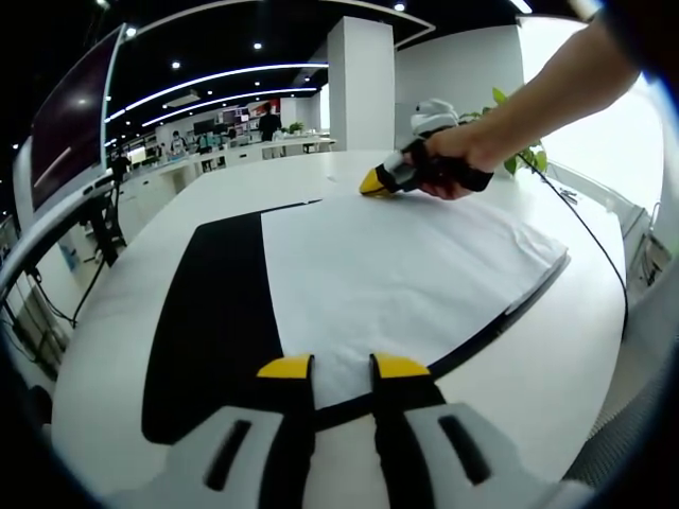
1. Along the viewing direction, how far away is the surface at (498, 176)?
67.4 cm
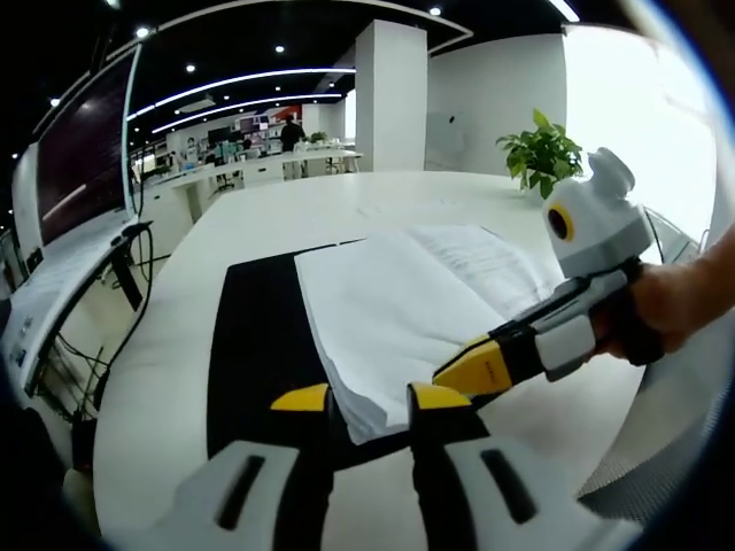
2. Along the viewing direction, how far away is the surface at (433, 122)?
310.9 cm
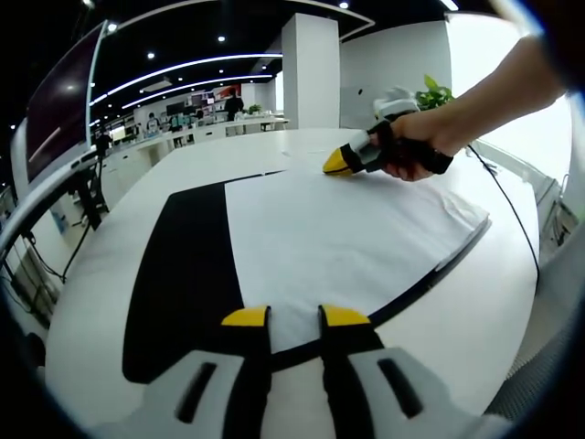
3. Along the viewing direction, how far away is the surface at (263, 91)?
570.4 cm
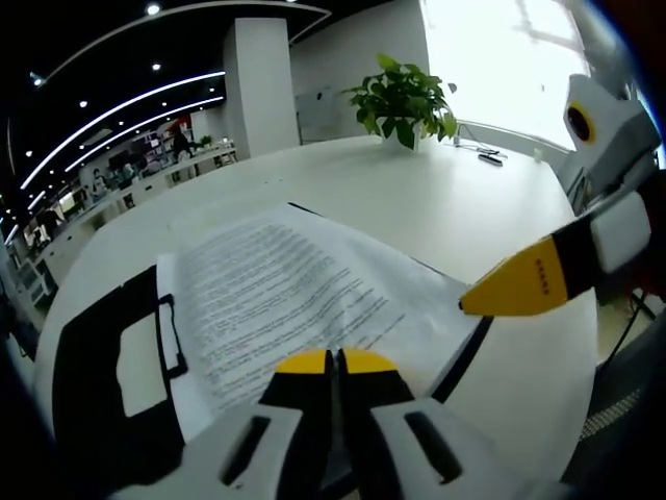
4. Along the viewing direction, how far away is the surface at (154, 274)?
20.5 cm
